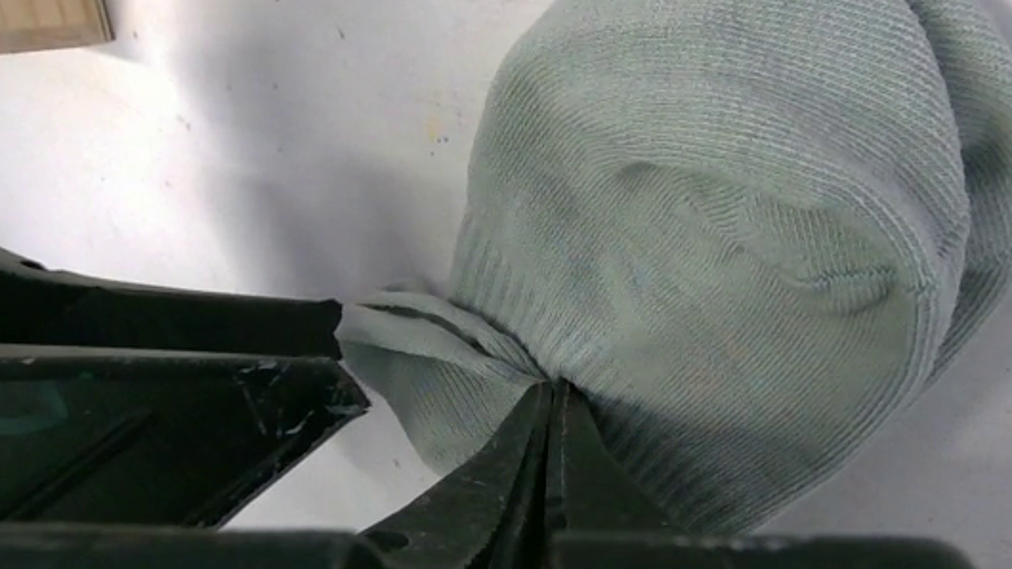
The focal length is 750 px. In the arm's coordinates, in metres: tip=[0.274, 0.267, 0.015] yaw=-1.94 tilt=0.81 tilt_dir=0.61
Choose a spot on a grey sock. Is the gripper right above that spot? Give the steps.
Grey sock: pixel (760, 161)
Where the gripper would land: (576, 391)
Error right in the picture ≈ 0.044 m
Error up in the picture ≈ 0.059 m
Picture right, in the arm's axes = (cos(yaw), sin(yaw)) = (cos(-1.94), sin(-1.94)) = (-0.361, -0.933)
Picture up, in the arm's axes = (-sin(yaw), cos(yaw)) = (0.933, -0.361)
Move = error right · picture right + error up · picture up = 0.044 · (-0.361, -0.933) + 0.059 · (0.933, -0.361) = (0.039, -0.062) m
Target = tip + move = (0.274, 0.267) + (0.039, -0.062) = (0.313, 0.205) m
Distance to move = √(0.039² + (-0.062)²) = 0.073 m
Lined up (within 0.02 m)? 0.073 ≥ 0.02, so no
